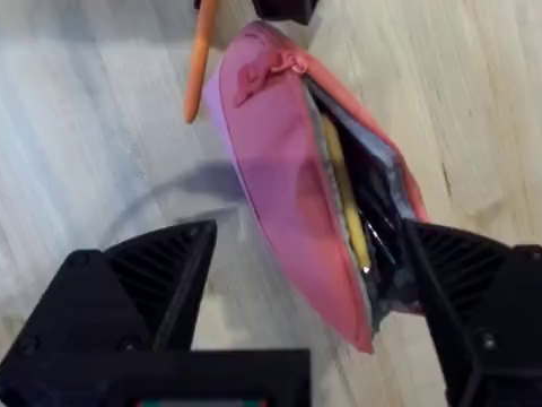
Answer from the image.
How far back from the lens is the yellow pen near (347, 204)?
10.0 inches
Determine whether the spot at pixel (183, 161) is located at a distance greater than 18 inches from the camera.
No
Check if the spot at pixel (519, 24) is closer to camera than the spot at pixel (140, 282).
No
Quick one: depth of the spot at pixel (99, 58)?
12.2 inches
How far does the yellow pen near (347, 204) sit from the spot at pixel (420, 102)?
5.1 inches
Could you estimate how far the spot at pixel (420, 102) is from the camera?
12.8 inches
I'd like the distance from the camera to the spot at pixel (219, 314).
13.3 inches
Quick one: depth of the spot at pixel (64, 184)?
12.6 inches
